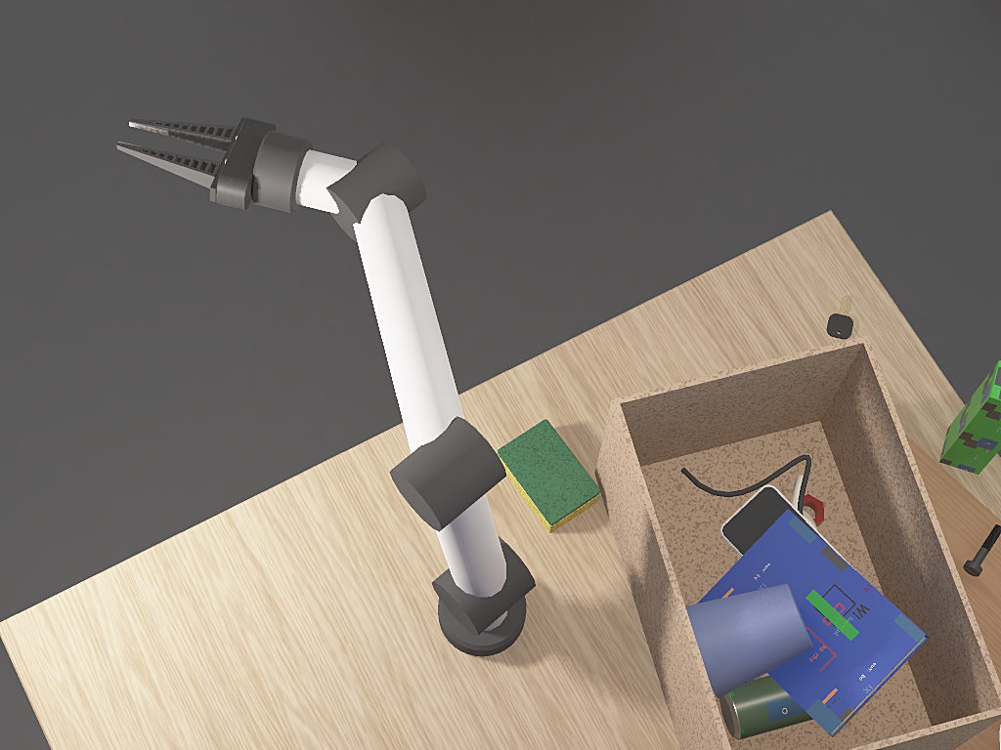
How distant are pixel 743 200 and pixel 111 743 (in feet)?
5.28

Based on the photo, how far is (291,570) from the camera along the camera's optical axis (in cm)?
183.5

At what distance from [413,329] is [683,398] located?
303 mm

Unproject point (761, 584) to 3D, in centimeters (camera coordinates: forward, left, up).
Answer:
(170.7, -25.3, -20.4)

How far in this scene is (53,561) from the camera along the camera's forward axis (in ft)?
8.93

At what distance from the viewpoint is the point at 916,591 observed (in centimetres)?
173.3

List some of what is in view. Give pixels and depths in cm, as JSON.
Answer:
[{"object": "cup", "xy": [748, 635], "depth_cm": 161.3}, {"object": "key", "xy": [840, 322], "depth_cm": 195.4}]

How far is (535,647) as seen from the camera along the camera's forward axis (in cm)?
181.1

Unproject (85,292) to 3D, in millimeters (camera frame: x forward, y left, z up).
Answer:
(2892, 683, 136)

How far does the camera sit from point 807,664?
1.66 meters

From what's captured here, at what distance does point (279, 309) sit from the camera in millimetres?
2890

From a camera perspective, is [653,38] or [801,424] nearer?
[801,424]

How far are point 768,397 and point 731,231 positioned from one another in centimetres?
121.3

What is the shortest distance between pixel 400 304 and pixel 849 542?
0.59 m

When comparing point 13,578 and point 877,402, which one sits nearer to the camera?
point 877,402

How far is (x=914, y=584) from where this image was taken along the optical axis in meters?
1.73

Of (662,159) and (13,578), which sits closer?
(13,578)

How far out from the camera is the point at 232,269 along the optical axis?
9.564ft
